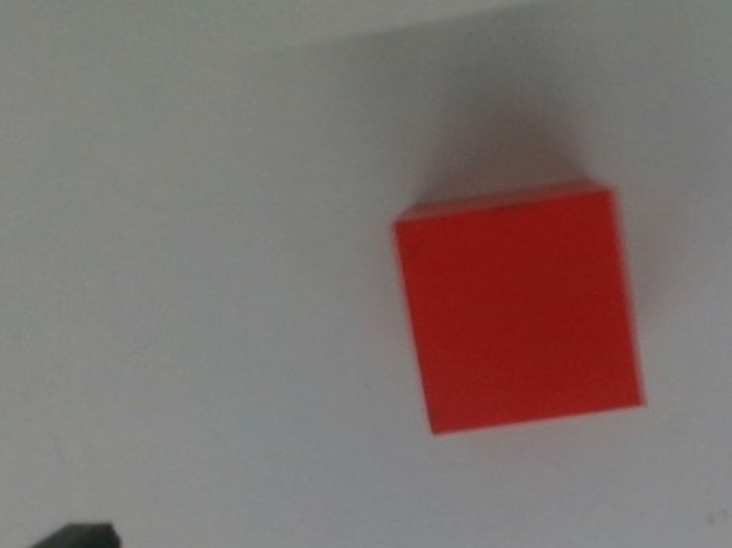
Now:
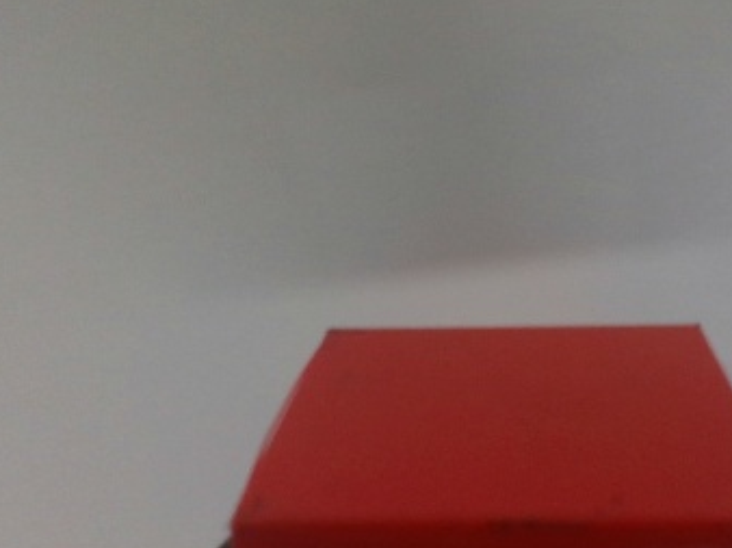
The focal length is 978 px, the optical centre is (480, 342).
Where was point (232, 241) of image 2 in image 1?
out of view
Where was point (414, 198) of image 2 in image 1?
out of view
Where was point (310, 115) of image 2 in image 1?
out of view
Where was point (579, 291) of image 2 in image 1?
out of view
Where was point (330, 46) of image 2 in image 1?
out of view
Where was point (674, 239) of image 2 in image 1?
out of view
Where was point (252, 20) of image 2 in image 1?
out of view
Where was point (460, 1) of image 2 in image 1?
out of view
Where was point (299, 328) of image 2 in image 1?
out of view
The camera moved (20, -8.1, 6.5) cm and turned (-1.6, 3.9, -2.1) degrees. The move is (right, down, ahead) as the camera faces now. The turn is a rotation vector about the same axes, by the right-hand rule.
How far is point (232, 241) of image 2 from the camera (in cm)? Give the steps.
Match in image 1: out of view, so can't triangulate
Depth by eye ≈ 17.9 cm
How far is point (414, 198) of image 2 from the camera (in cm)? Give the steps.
Match in image 1: out of view, so can't triangulate
Depth by eye ≈ 17.6 cm
